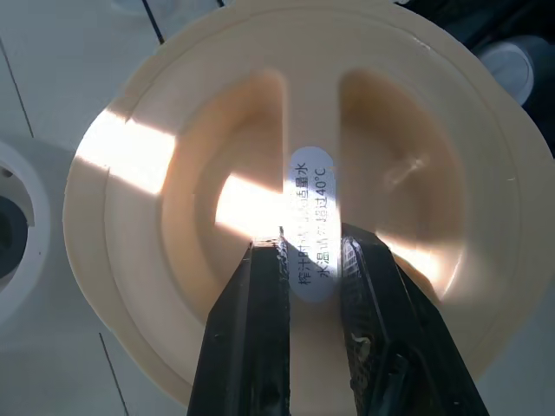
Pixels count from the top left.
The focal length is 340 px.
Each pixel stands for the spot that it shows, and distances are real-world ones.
* **point (448, 65) to point (187, 332) straight line:** 11.2cm.
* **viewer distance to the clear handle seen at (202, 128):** Clear handle not visible.
* **the pale-yellow round lid seen at (173, 217) camera range:** 10.6cm.
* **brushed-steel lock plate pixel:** Brushed-steel lock plate not visible.
* **small white oval sticker pixel:** (311, 224)
